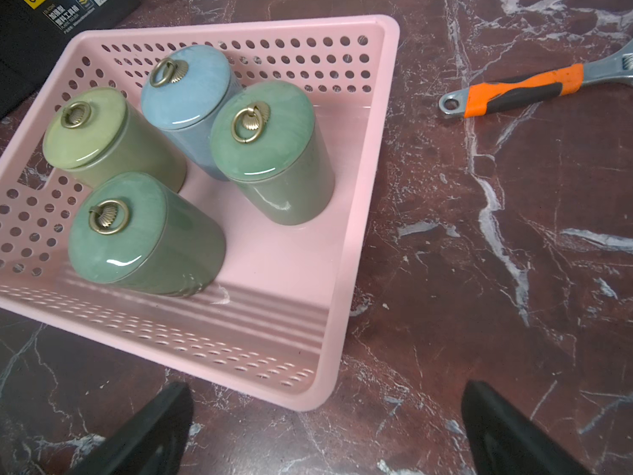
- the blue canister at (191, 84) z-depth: 222 mm
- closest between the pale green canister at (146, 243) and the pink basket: the pale green canister
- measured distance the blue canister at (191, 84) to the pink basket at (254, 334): 194 mm
